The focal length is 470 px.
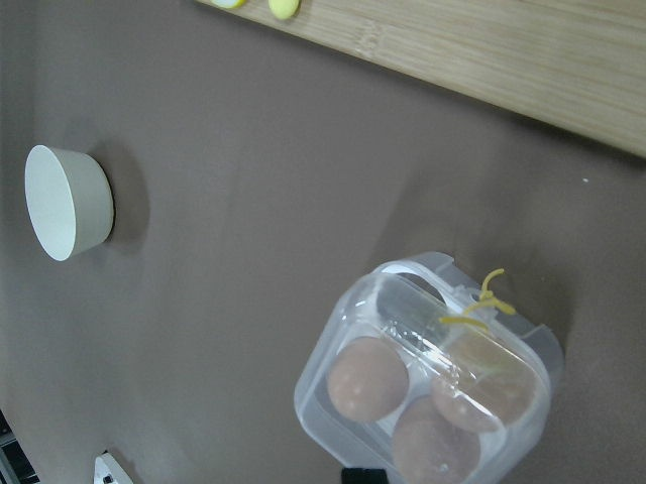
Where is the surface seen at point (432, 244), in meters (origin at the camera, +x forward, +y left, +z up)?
(0.259, -0.060, -0.002)

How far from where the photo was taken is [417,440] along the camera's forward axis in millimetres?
226

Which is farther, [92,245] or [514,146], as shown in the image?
[92,245]

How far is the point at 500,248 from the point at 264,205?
17.2 cm

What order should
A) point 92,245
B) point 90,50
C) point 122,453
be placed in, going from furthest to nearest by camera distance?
point 122,453 → point 92,245 → point 90,50

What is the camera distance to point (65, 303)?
63.0cm

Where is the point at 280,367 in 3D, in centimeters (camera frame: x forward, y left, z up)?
(36.5, 3.5, -9.9)

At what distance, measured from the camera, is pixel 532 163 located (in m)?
0.218

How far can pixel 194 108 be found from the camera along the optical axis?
0.371 m

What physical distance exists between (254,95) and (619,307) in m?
0.252

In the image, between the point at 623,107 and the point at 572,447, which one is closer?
the point at 623,107

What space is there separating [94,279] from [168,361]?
158 millimetres

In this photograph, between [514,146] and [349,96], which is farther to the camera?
[349,96]

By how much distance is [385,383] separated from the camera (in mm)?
241

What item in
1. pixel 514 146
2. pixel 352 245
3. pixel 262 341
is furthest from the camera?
pixel 262 341

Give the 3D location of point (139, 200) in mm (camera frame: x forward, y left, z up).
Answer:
(452, 179, 39)

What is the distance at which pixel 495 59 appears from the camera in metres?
0.204

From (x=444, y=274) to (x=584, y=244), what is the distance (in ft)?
0.208

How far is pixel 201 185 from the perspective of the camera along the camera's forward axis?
38.4 centimetres

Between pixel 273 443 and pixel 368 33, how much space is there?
0.321 meters

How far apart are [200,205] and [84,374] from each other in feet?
1.292

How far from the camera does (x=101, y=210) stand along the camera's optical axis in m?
0.472

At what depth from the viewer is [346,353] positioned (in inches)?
10.02
